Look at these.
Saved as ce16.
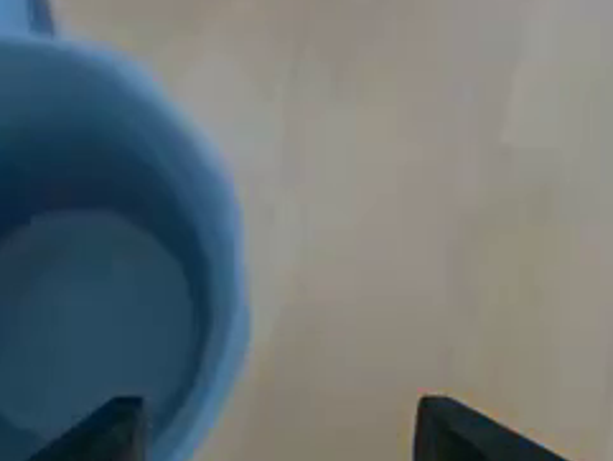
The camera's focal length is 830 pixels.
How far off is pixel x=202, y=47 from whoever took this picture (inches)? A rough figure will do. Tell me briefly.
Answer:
10 inches, roughly.
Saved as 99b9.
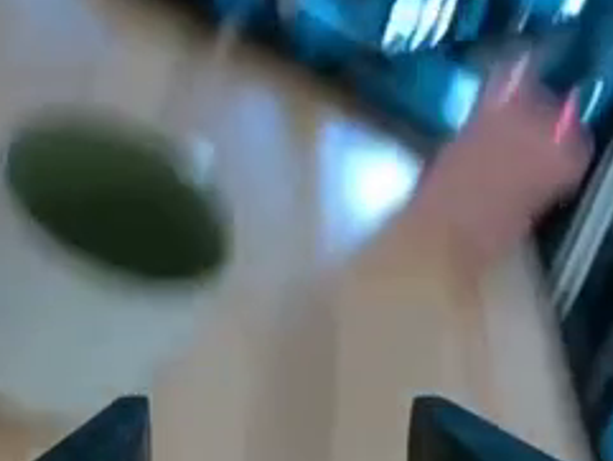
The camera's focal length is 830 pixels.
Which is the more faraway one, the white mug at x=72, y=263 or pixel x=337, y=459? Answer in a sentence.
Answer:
That's pixel x=337, y=459.
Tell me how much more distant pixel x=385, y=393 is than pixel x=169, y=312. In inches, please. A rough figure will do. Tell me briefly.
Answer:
7 inches behind.
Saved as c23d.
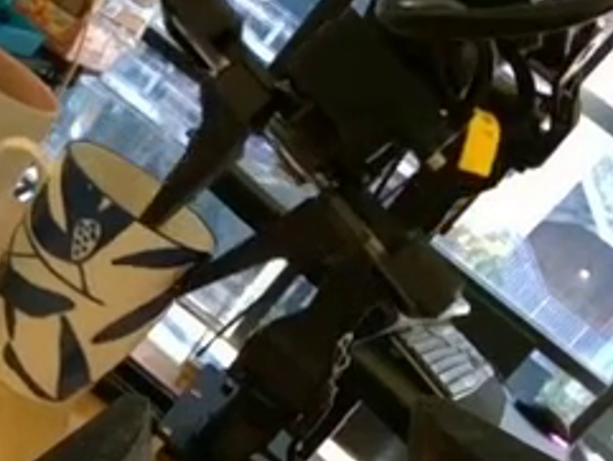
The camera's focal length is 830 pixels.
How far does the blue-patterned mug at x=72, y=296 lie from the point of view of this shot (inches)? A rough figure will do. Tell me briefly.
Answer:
14 inches, roughly.
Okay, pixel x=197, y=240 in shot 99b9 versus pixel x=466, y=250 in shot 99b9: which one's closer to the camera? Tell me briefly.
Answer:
Pixel x=197, y=240 in shot 99b9, it seems.
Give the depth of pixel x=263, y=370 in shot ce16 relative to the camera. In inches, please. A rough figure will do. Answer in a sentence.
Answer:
I'd say 9 inches.
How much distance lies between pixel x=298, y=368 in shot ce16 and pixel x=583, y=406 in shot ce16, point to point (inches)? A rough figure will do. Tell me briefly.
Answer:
3 inches
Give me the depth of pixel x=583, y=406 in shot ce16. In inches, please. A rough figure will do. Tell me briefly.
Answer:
Somewhere near 9 inches.
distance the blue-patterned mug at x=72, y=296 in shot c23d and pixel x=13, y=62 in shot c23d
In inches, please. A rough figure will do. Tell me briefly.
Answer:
Best guess: 8 inches.
